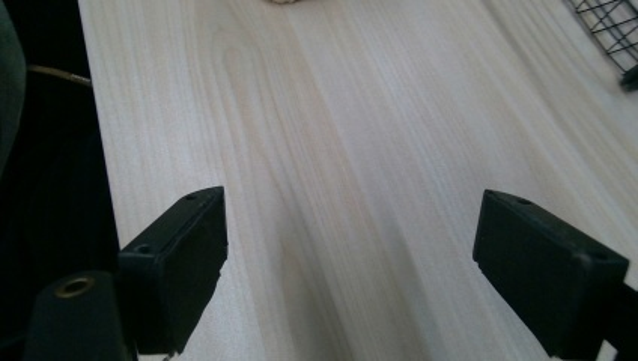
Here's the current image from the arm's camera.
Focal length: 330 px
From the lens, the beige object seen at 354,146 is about 15.1 cm away.
